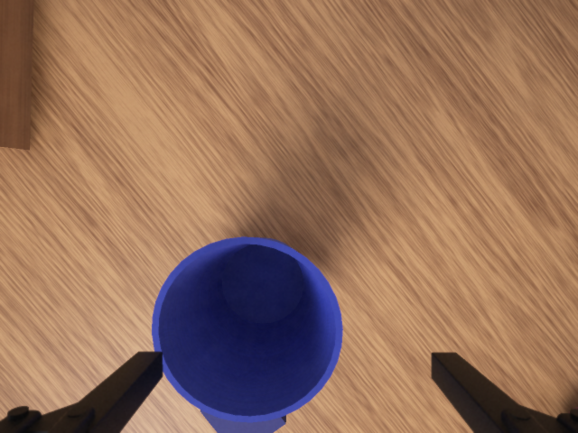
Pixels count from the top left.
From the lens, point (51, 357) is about 258 mm away.
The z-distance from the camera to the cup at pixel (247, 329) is 239 mm.
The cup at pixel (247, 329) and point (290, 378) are 58 mm apart.
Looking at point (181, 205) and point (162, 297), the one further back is point (181, 205).
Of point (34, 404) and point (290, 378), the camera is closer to point (290, 378).
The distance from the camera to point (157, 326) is 168 mm.
